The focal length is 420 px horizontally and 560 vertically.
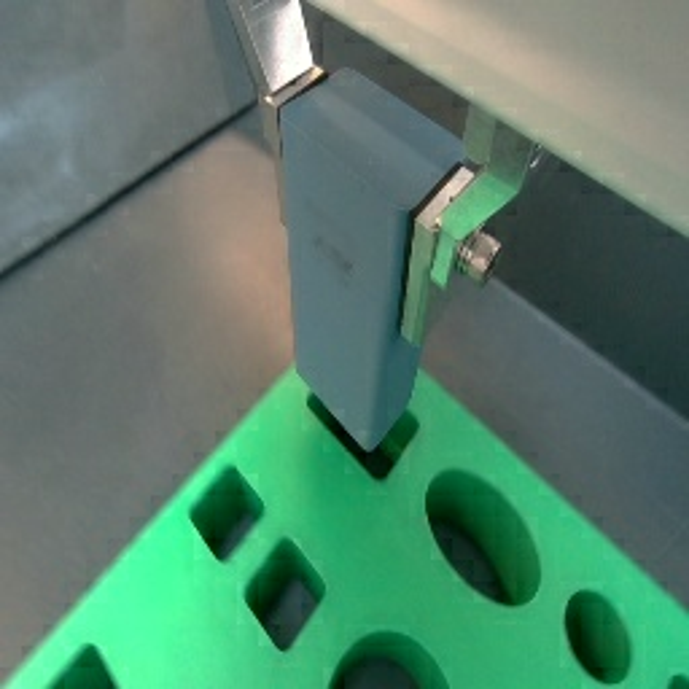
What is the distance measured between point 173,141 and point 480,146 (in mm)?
375

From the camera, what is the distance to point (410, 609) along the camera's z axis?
0.589 feet

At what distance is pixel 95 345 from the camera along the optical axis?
304 mm

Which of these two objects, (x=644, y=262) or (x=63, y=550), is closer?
(x=63, y=550)

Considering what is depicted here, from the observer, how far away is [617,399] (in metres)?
0.29

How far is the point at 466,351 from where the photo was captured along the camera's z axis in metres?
0.31

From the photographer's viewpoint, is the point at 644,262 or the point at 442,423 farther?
the point at 644,262

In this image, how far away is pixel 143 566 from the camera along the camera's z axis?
0.611 ft

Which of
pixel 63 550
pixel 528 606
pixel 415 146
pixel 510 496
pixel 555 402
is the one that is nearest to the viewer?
pixel 415 146

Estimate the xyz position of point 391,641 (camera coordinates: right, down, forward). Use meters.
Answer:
(0.024, 0.099, 0.186)

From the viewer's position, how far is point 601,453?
270mm

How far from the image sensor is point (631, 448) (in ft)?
0.89

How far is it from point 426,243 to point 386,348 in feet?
0.13

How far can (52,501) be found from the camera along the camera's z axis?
25.0cm

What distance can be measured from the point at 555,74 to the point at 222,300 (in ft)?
0.94

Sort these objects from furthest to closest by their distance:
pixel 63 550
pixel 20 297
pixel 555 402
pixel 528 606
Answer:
1. pixel 20 297
2. pixel 555 402
3. pixel 63 550
4. pixel 528 606

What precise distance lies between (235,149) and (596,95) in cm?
39.7

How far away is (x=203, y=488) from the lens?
0.669ft

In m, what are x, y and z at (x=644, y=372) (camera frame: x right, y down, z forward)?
(0.212, 0.015, 0.287)

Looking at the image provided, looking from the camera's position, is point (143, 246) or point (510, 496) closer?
point (510, 496)

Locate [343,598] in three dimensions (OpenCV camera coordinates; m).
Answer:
(0.003, 0.083, 0.181)

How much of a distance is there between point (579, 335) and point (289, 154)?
0.872 ft
